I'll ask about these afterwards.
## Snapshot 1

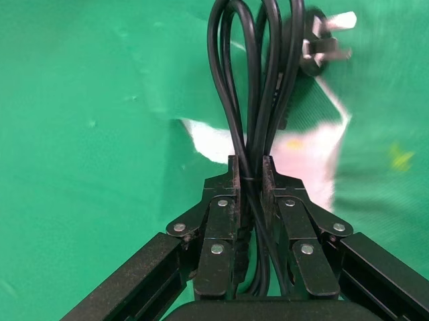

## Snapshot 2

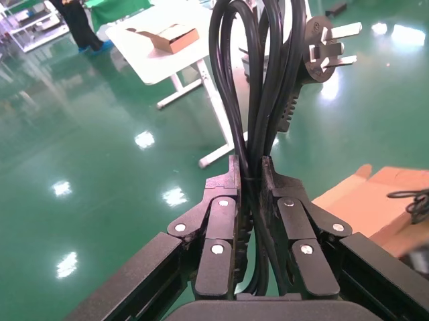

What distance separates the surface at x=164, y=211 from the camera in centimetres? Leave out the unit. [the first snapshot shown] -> 23.1
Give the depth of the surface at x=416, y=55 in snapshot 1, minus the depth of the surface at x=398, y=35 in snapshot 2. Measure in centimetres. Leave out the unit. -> -175.1
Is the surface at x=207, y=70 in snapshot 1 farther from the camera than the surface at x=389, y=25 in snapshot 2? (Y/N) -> N.
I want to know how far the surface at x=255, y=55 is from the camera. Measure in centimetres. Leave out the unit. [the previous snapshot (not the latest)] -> 15.2
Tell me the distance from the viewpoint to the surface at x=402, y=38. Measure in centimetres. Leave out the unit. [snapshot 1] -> 16.6
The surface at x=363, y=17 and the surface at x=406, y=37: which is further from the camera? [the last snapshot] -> surface at x=363, y=17
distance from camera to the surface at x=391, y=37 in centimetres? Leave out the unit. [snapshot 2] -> 191.5
